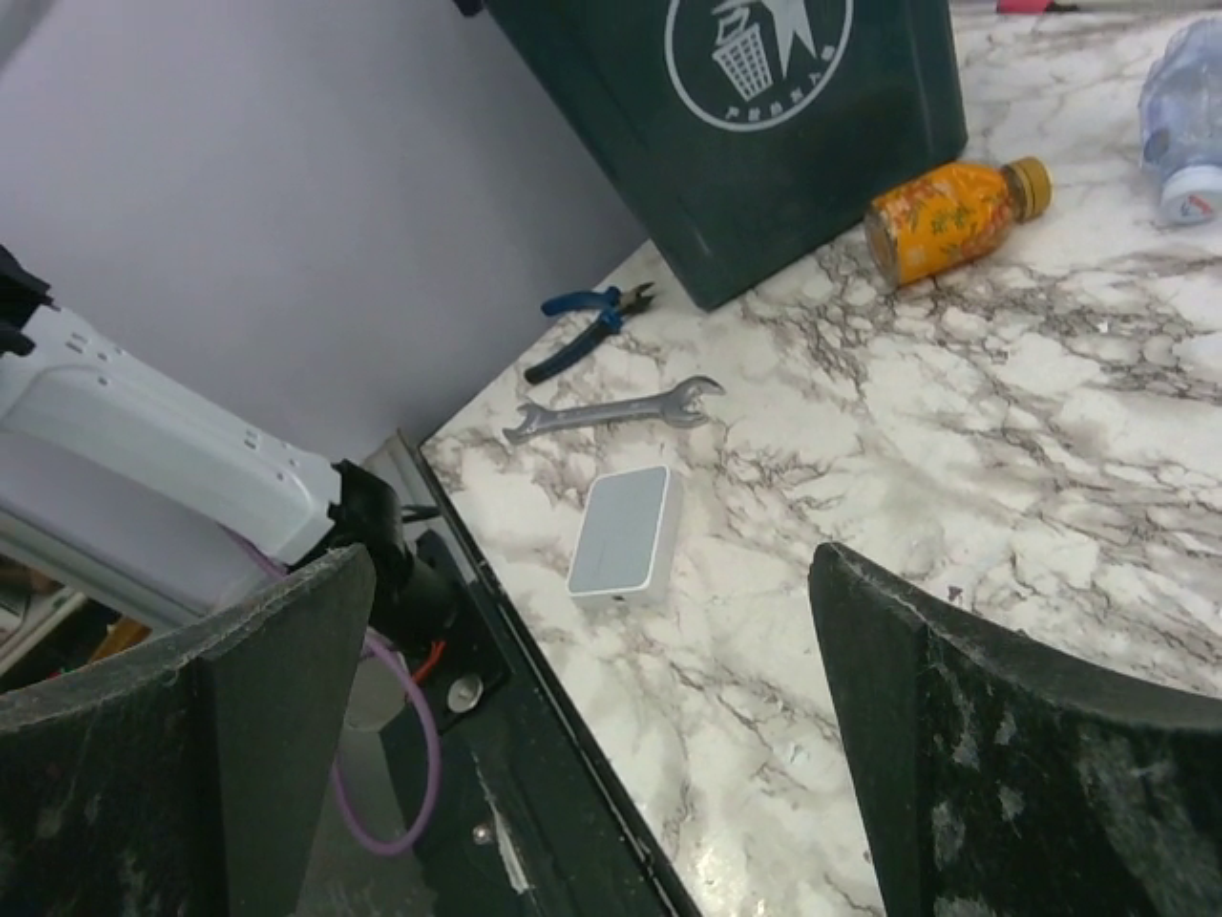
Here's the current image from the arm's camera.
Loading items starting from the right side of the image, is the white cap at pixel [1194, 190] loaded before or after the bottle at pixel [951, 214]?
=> Before.
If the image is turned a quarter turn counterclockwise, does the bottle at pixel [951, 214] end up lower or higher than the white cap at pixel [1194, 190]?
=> Lower.
